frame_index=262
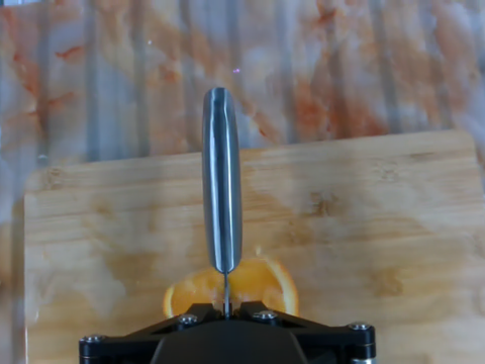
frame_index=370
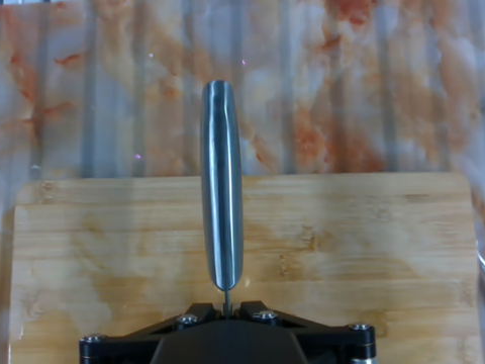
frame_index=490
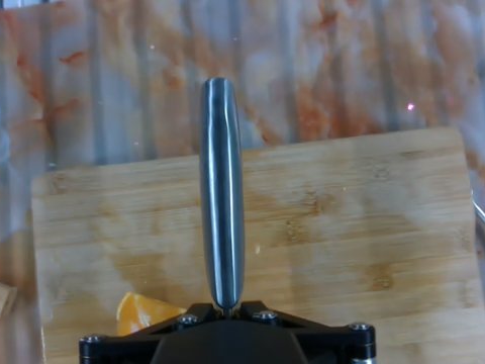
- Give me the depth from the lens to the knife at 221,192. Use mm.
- Approximately 159 millimeters.
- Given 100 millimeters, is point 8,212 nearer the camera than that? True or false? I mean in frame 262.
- False.
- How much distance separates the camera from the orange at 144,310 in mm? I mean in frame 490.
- Maybe 328 millimeters.
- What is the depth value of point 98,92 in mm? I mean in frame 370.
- Depth: 365 millimeters.
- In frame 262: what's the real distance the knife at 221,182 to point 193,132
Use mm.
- Somewhere around 206 millimeters.
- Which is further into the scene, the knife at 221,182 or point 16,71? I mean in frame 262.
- Farther: point 16,71
